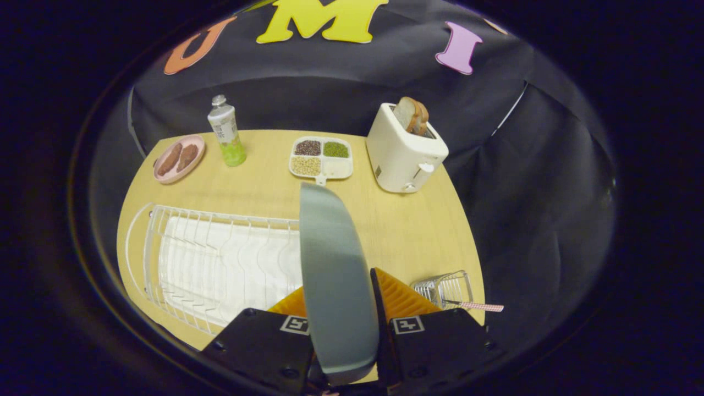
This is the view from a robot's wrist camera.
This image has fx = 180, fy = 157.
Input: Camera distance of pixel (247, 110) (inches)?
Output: 16.9 in or so.
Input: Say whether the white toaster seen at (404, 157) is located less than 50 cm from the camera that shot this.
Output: yes
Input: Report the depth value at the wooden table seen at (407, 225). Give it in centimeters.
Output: Its depth is about 42.1 cm.
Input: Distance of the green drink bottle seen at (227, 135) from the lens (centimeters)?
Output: Roughly 28.7 cm from the viewpoint.
